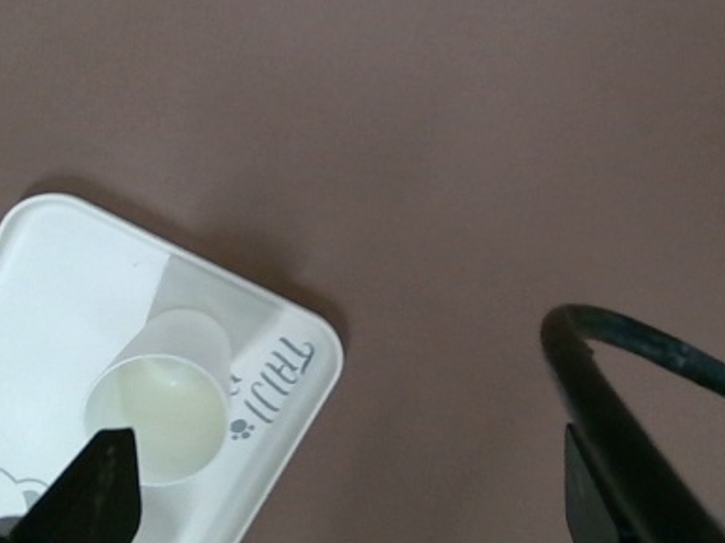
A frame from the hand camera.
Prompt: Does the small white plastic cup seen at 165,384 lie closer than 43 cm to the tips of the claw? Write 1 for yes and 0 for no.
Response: 1

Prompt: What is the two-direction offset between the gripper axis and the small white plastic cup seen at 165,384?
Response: 11.4 cm left, 8.4 cm down

